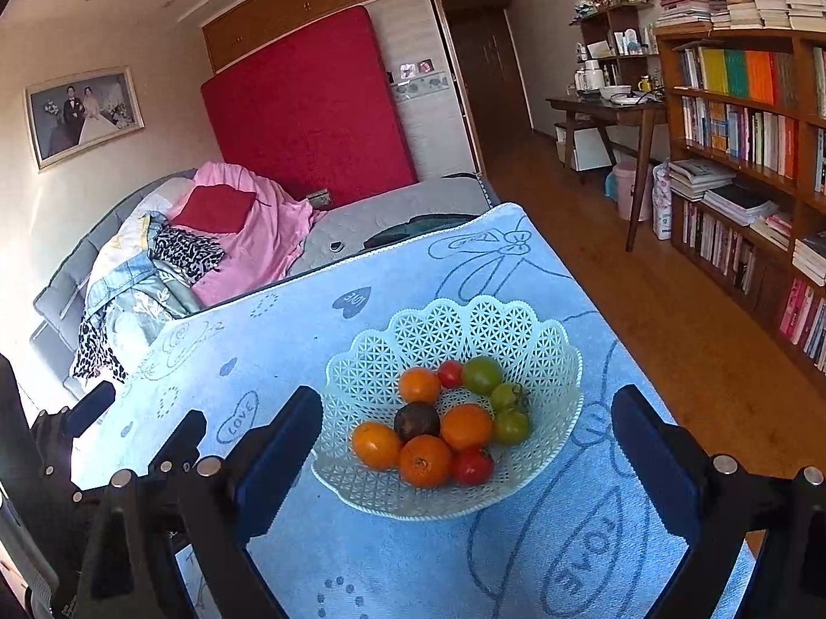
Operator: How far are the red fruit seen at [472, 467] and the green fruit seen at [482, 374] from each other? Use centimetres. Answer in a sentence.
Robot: Measured in 3D, the distance from the red fruit seen at [472, 467] to the green fruit seen at [482, 374] is 8.7 centimeters.
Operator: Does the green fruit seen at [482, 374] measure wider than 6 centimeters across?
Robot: nope
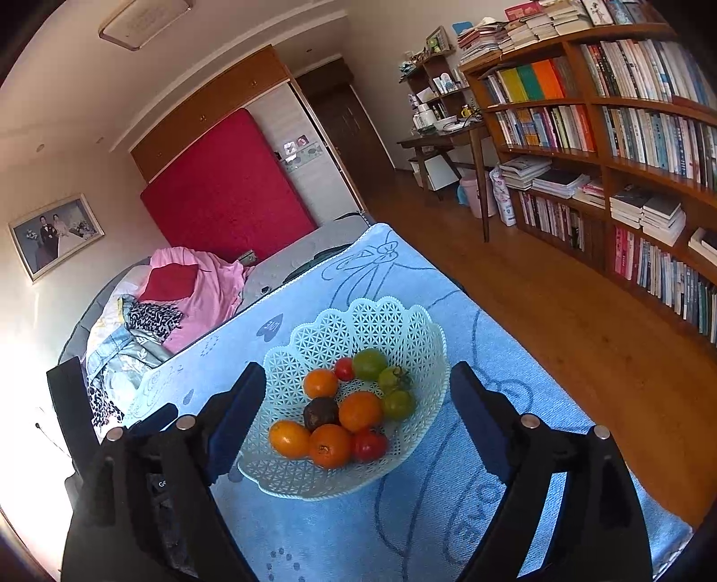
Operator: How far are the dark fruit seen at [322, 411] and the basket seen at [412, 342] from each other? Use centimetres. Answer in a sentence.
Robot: Measured in 3D, the distance from the dark fruit seen at [322, 411] to the basket seen at [412, 342] is 10.6 centimeters.
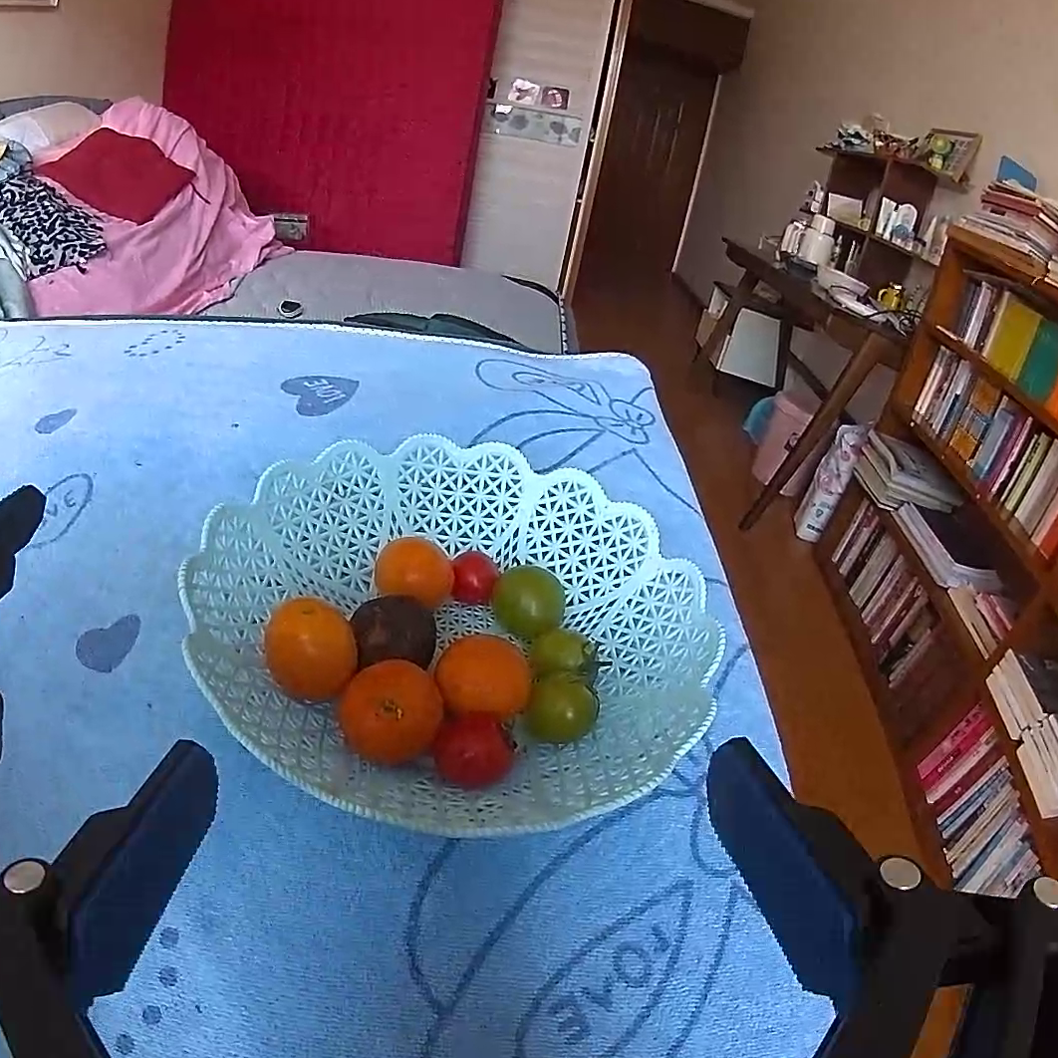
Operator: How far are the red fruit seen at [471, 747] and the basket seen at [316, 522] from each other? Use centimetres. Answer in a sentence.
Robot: Measured in 3D, the distance from the red fruit seen at [471, 747] to the basket seen at [316, 522] is 14.0 centimeters.
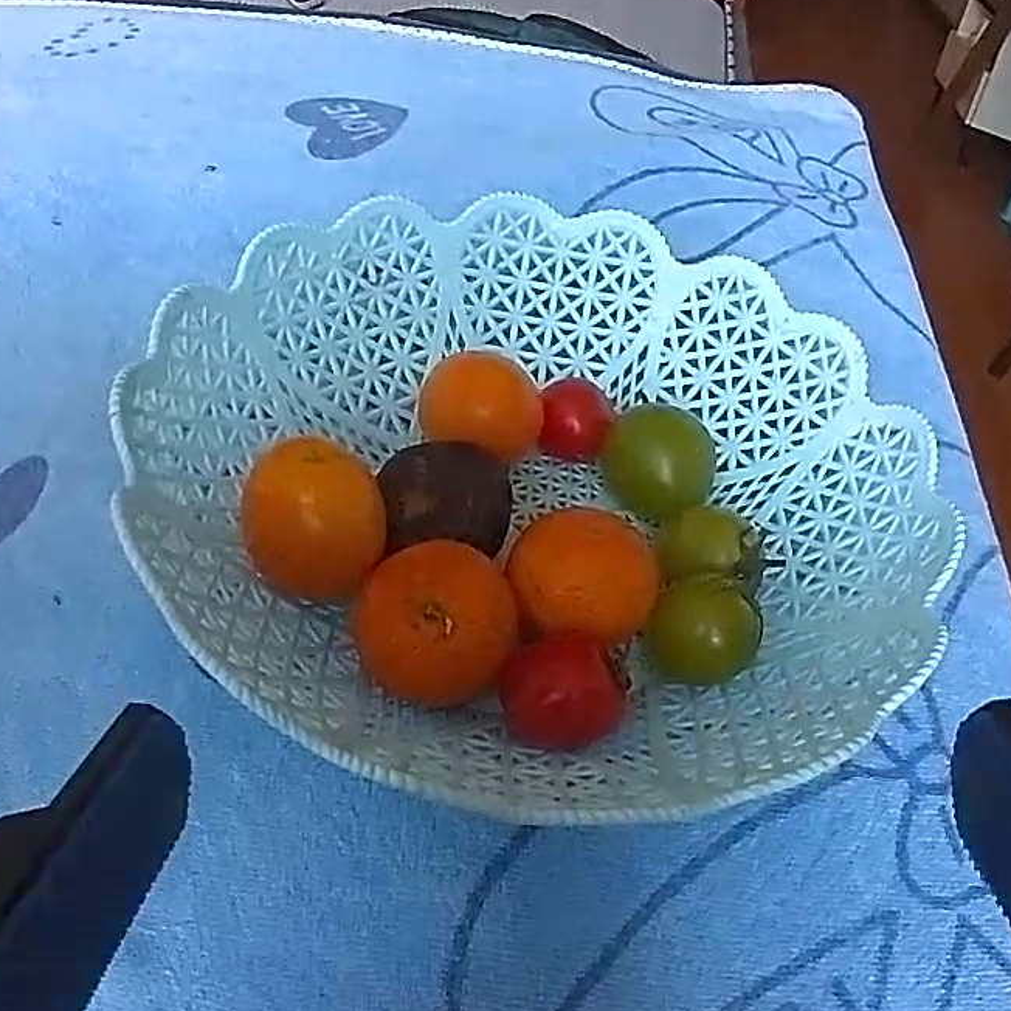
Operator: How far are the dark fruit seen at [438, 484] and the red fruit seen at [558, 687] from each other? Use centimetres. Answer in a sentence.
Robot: Measured in 3D, the distance from the dark fruit seen at [438, 484] to the red fruit seen at [558, 687] is 6.4 centimeters.
